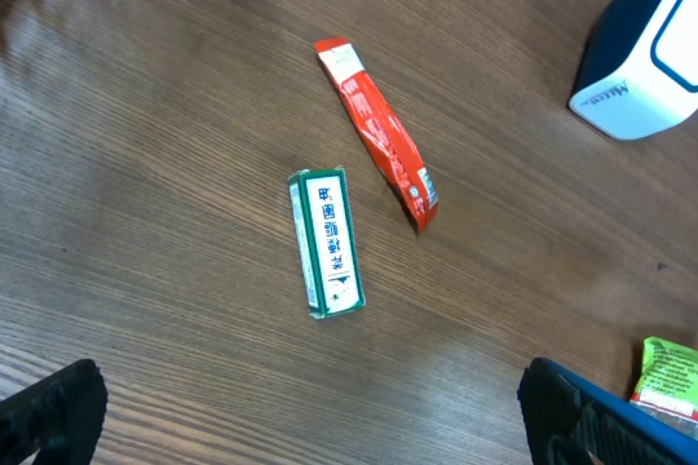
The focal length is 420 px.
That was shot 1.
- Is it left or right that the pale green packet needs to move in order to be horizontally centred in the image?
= left
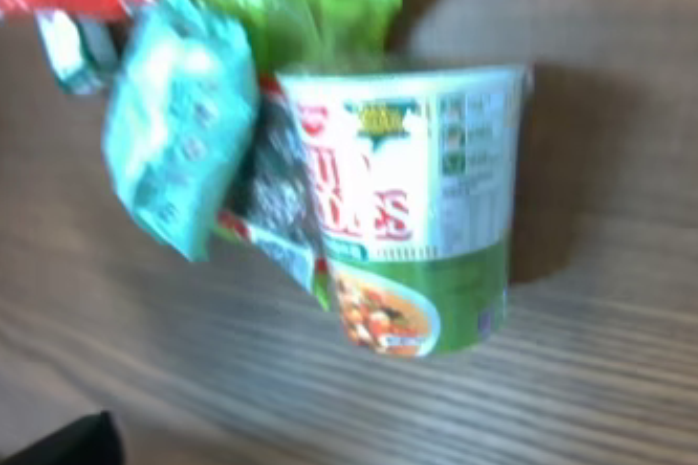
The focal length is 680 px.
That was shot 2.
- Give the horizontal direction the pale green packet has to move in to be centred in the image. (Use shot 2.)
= right
